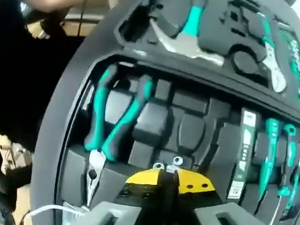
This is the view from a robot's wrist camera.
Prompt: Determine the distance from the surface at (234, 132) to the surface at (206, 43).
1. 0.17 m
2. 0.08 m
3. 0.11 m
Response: 3.

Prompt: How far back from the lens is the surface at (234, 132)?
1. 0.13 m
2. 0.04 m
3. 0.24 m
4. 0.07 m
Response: 1.

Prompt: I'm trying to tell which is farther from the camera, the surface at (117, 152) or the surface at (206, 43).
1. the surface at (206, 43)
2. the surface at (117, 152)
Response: 1.

